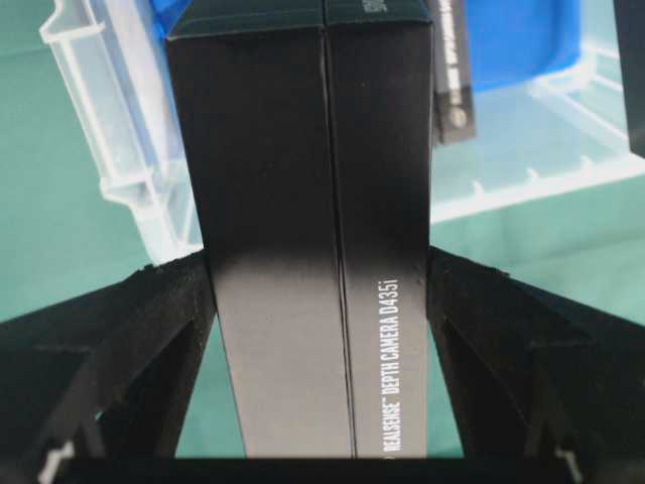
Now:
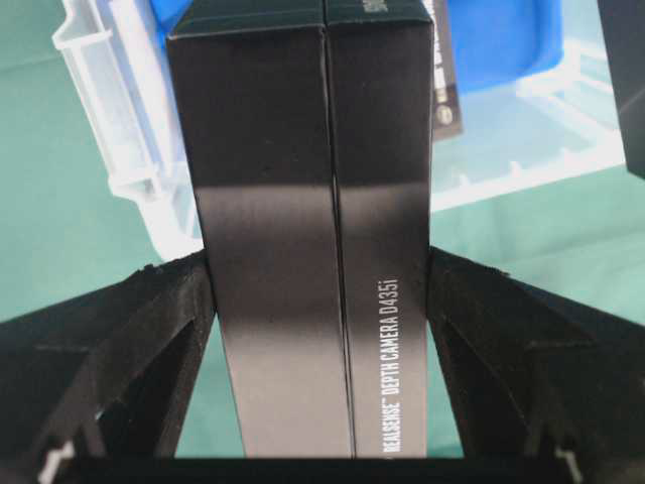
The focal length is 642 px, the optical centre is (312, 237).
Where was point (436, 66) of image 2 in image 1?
[450, 66]
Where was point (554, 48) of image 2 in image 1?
[571, 49]
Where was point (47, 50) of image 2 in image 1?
[34, 41]
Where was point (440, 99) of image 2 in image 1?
[454, 100]
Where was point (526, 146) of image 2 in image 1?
[543, 152]
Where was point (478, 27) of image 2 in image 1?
[492, 24]
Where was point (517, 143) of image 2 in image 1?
[533, 148]
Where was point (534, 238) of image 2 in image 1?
[543, 243]
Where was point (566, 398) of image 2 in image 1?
on the gripper
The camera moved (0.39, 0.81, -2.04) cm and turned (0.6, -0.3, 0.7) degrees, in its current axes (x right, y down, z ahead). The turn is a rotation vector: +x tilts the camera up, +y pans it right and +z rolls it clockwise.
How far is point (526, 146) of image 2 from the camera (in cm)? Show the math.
Same point in image 1: (543, 152)
Lens distortion: small
Without the rotation = (543, 152) rotated by (-0.6, 0.3, -0.7) degrees = (545, 156)
Parallax in x = 545 − 526 = 19 px
Pixels from centre = 545 − 312 = 233 px
Depth = (focal length × move right − pixels from centre × move ahead) / parallax = (642 × 0.39 − 233 × (-2.04)) / 19 = (250.38 − (-475.32)) / 19 = 725.7 / 19 = 38.2 cm
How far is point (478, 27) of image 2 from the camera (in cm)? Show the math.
Same point in image 1: (492, 24)
Lens distortion: small
Without the rotation = (492, 24) rotated by (-0.6, 0.3, -0.7) degrees = (492, 29)
Parallax in x = 492 − 478 = 14 px
Pixels from centre = 492 − 312 = 180 px
Depth = (focal length × move right − pixels from centre × move ahead) / parallax = (642 × 0.39 − 180 × (-2.04)) / 14 = (250.38 − (-367.2)) / 14 = 617.58 / 14 = 44.1 cm
